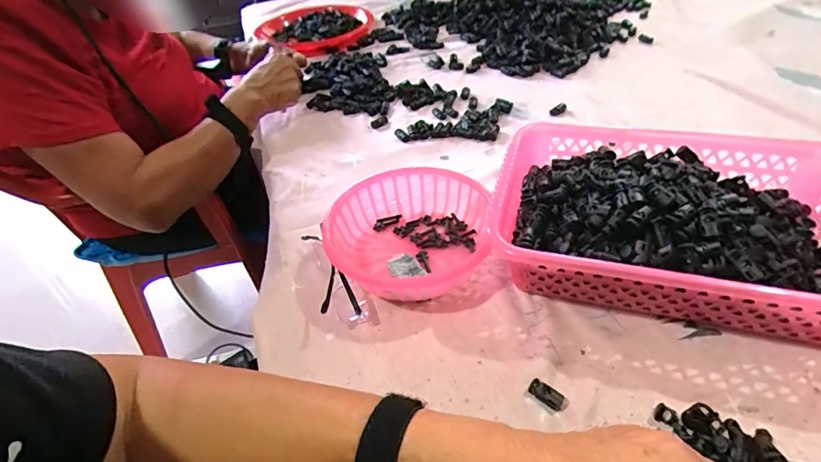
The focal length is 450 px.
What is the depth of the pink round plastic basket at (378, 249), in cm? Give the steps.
Opposite edges: (321, 233), (487, 233)
True size ≈ 16.9 cm
Size in the image = 487 - 321 = 166 px
Distance = focal length · true size / size in the image = 450 · 16.9 / 166 = 45.8 cm
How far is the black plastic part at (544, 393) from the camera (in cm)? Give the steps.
Opposite edges: (531, 382), (566, 406)
True size ≈ 3.2 cm
Size in the image = √((566 - 531)² + (406 - 382)²) = 42 px
Distance = focal length · true size / size in the image = 450 · 3.2 / 42 = 34.3 cm
